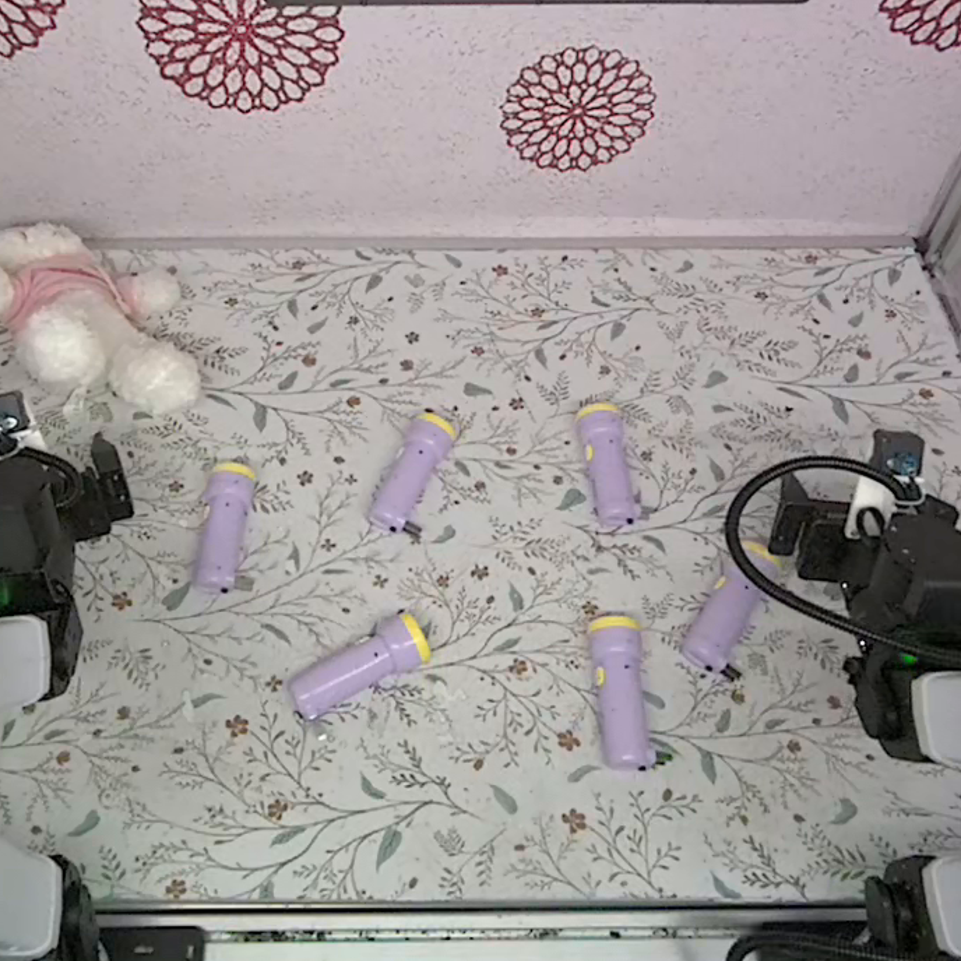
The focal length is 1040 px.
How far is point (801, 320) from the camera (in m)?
1.170
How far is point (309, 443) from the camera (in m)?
1.060
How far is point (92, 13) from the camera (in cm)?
103.7
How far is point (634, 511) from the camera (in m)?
0.983
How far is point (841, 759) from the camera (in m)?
0.859
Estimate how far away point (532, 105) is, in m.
1.142
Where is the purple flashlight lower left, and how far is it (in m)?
(407, 644), 0.886 m
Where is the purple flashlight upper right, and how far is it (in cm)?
(601, 428), 104.5 cm
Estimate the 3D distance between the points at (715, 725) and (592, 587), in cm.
15.6
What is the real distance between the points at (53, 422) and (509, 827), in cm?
58.8
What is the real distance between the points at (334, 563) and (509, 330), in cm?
34.1
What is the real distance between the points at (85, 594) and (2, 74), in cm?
54.8
